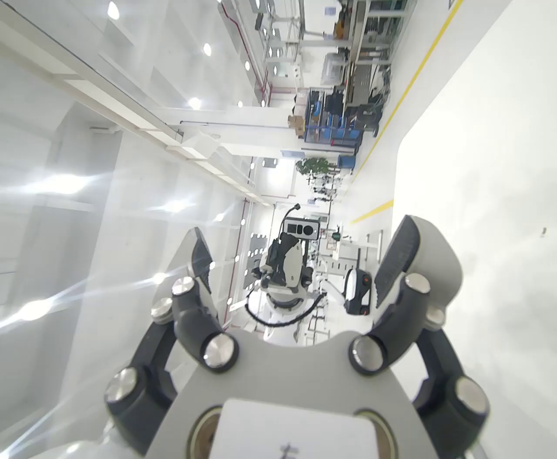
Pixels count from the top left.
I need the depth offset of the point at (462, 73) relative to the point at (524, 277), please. 6.4 inches
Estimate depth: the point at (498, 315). 10.2 inches
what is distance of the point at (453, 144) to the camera 15.5 inches
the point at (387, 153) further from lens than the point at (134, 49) no
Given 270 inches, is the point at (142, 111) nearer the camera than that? yes
